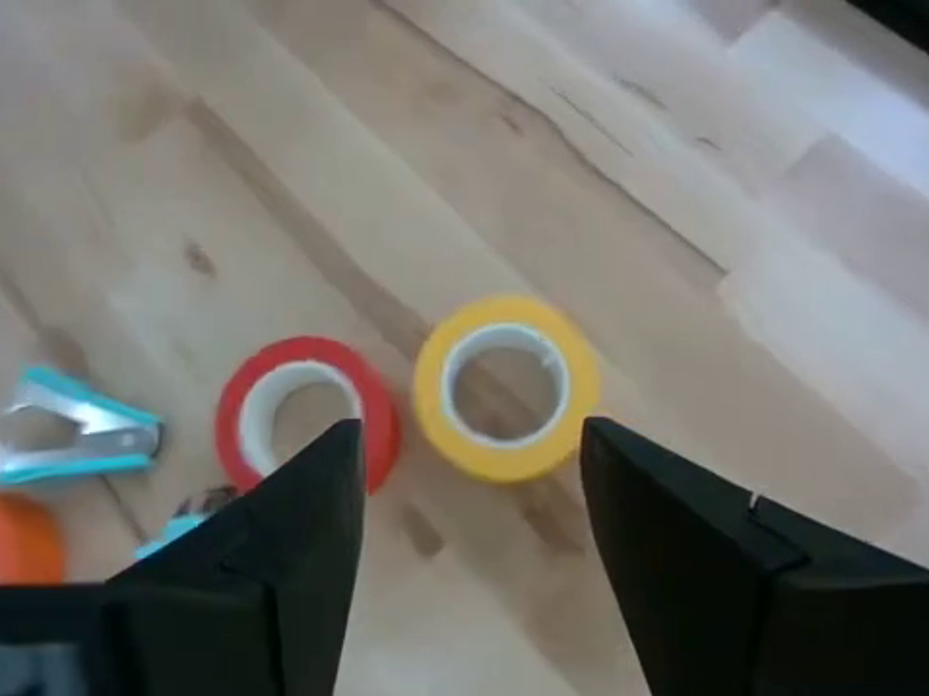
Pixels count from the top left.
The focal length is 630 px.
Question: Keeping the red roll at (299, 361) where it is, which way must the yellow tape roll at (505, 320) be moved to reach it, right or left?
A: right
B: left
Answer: B

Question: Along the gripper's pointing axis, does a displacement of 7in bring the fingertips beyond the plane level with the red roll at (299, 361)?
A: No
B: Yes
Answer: B

